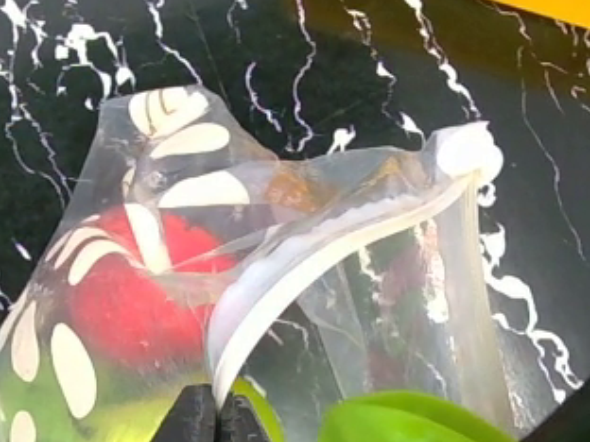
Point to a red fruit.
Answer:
(120,312)

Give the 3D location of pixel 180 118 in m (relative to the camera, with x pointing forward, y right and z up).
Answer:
(0.399, -0.062, 0.054)

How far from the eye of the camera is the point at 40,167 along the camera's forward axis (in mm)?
380

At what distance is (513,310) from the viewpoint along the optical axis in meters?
0.44

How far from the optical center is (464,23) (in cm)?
45.6

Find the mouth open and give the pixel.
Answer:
(248, 312)

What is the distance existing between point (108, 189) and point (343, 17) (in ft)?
0.55

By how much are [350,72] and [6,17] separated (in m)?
0.19

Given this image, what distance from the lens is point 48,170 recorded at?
0.38m

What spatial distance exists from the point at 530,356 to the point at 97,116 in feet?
0.92

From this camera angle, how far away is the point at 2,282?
1.202 feet

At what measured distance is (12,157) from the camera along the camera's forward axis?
37.7cm

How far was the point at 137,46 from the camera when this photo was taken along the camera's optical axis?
40.3 centimetres

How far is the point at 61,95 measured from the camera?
389 mm

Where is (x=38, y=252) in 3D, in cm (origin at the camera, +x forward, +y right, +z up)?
(37.3, -13.3, -1.6)
